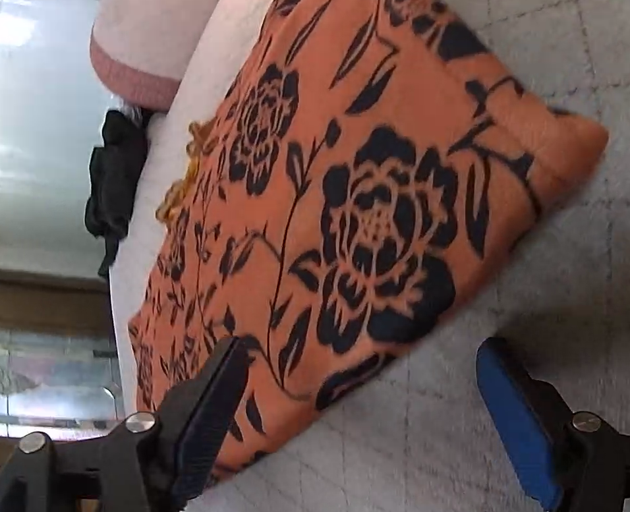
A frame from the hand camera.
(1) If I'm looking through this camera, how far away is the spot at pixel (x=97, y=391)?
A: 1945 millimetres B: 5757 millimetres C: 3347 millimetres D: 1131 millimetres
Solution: D
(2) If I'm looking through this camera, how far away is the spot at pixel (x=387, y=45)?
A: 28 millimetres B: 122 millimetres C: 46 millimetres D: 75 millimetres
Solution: B
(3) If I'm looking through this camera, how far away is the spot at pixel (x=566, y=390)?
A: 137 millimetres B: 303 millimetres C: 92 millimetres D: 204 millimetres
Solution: C
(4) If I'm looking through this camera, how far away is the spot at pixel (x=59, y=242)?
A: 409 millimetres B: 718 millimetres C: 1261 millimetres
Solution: C
